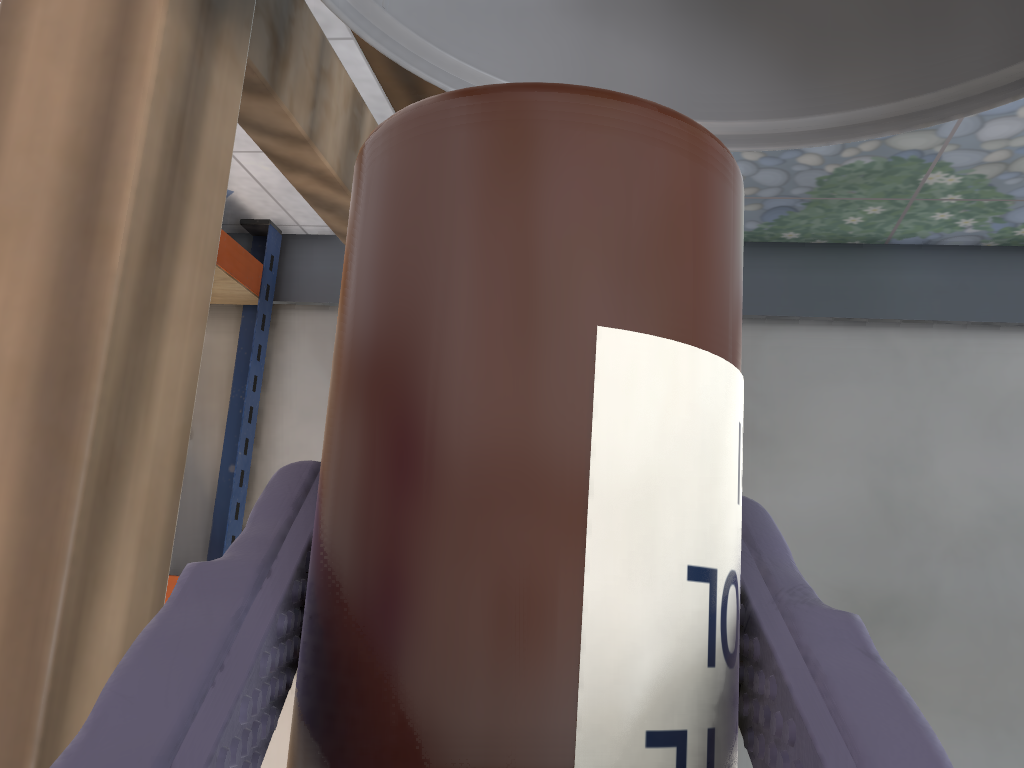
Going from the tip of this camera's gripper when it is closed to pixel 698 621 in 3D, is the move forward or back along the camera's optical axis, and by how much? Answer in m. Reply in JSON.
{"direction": "back", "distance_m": 0.050}

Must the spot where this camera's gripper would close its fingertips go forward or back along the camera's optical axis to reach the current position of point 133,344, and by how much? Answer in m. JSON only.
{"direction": "forward", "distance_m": 0.131}

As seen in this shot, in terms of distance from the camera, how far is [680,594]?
11.5 cm

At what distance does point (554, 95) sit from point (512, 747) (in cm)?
7.8

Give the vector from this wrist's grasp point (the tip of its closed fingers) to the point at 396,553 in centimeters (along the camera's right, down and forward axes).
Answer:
(-1.5, -0.4, -5.2)

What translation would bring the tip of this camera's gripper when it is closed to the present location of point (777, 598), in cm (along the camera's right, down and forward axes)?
(3.4, 0.5, -3.7)

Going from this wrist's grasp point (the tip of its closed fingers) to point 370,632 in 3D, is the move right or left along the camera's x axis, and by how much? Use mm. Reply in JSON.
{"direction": "left", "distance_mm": 18}

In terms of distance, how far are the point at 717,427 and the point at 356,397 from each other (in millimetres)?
47

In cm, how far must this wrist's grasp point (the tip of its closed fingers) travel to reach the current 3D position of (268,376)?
107.7

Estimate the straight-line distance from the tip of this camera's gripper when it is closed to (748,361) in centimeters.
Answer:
98.5

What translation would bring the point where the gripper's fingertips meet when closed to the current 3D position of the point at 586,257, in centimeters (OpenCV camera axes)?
(0.8, -3.9, -4.8)

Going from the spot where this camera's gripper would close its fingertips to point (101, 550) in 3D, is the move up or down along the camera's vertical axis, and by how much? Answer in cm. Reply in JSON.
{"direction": "down", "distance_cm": 2.5}

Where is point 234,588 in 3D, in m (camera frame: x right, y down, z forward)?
(-0.034, 0.025, 0.120)

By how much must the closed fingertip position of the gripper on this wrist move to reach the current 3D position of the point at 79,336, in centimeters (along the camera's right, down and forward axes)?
(-12.8, -3.8, 11.8)

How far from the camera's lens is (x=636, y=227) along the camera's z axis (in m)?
0.121

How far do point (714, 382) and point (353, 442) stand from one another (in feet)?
0.154

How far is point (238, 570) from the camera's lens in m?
0.124

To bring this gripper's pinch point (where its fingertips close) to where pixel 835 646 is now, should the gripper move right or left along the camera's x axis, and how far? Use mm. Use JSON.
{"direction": "right", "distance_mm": 39}

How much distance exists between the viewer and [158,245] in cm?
30.9

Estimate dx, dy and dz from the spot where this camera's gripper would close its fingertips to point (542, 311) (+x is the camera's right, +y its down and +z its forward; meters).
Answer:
(0.002, -0.033, -0.050)
